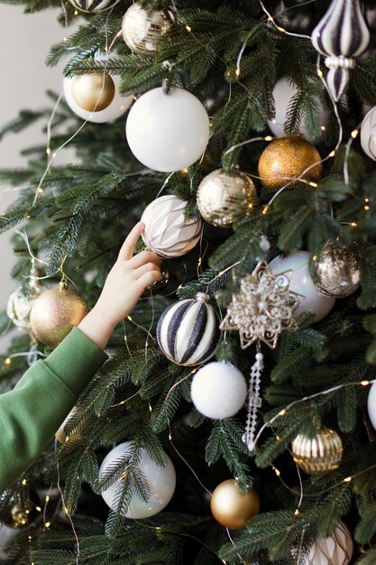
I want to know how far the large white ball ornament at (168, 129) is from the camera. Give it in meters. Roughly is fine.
Estimated at 1.15 m.

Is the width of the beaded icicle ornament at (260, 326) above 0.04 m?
yes

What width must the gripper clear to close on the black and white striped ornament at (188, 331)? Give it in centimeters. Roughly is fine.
8 cm wide.

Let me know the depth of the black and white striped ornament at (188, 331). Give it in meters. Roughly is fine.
Close to 1.18 m.

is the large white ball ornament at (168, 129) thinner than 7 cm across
no

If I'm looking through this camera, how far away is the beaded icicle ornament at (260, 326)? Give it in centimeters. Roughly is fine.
It's roughly 111 cm from the lens.

